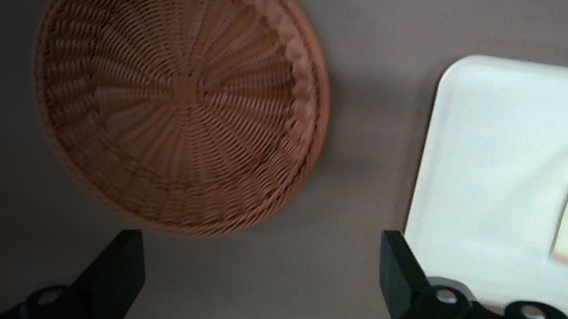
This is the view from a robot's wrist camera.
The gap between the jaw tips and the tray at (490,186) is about thirty-four centimetres.
